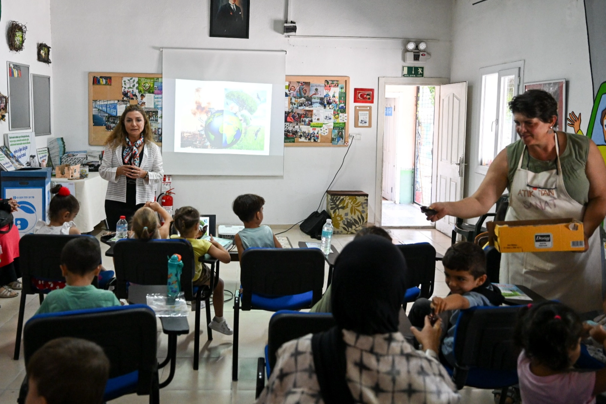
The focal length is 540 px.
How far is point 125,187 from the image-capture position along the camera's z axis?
416cm

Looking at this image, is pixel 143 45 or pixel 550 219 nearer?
pixel 550 219

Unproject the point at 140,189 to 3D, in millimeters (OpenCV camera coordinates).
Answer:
(-1250, -97, 4188)

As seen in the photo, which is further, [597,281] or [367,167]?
[367,167]

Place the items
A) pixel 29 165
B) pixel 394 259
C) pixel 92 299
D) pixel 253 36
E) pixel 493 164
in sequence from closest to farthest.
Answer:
pixel 394 259
pixel 92 299
pixel 493 164
pixel 29 165
pixel 253 36

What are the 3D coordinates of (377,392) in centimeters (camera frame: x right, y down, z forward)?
(16, 41, 117)

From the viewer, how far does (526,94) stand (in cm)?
241

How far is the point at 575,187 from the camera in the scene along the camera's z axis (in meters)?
2.47

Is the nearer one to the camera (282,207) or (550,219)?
(550,219)

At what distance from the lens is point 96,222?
6430 mm

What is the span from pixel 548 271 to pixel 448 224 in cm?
490

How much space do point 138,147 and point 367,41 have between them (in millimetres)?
4191

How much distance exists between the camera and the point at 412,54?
7.35 m

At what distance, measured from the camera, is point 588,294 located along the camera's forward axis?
2578 millimetres

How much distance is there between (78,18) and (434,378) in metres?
7.10

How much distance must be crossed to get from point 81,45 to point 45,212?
279cm

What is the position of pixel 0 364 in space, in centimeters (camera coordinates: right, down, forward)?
(-173, 93, 311)

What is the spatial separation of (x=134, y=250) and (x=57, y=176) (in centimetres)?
376

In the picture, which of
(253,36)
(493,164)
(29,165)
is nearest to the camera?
(493,164)

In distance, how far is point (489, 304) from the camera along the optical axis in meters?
2.28

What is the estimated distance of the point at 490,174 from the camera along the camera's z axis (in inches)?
106

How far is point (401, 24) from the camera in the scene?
739 centimetres

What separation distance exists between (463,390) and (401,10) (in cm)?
574
